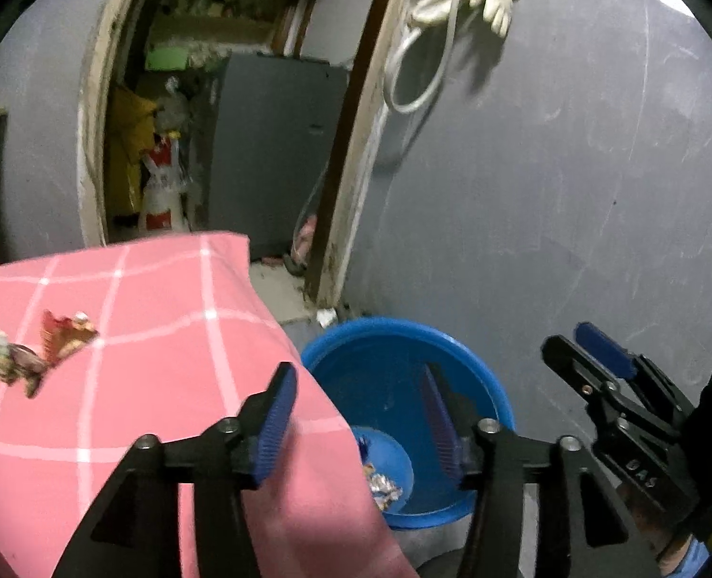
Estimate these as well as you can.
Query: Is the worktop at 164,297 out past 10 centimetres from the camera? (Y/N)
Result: Y
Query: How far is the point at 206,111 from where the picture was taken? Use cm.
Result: 84.9 centimetres
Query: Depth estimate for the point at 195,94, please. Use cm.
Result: 100.7 centimetres
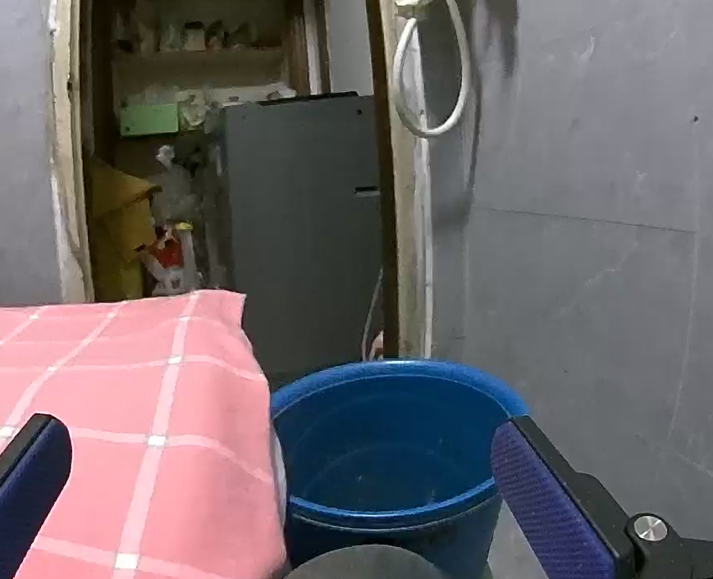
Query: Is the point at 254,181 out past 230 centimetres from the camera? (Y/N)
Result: N
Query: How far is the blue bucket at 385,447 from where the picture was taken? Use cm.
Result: 59.0 centimetres
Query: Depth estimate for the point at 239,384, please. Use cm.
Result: 36.9 centimetres
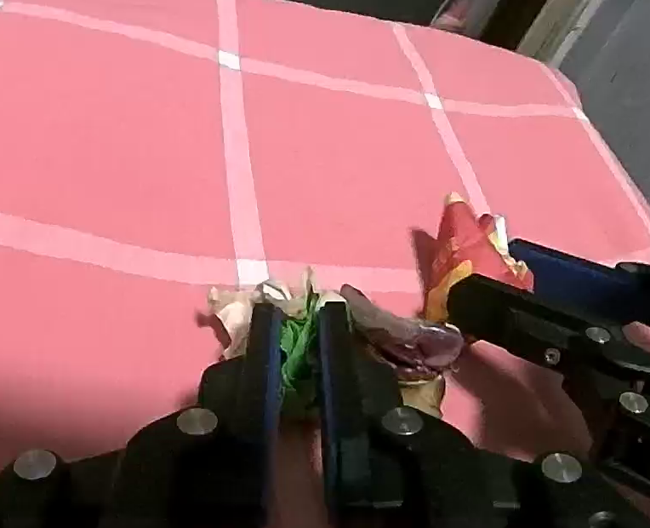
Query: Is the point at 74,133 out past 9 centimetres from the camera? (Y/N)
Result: Y
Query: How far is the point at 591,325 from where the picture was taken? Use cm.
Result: 12.8 centimetres
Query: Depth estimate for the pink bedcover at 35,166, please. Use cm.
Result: 13.6 centimetres
